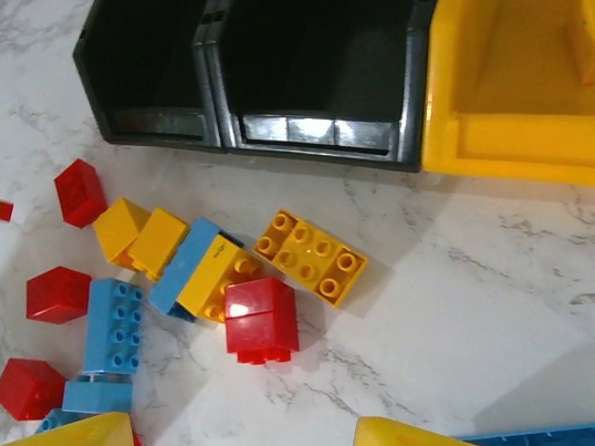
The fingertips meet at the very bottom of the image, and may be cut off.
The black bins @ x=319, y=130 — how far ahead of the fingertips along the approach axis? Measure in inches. 7.1 in
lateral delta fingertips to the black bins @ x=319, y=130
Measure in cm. 4.0 cm to the right
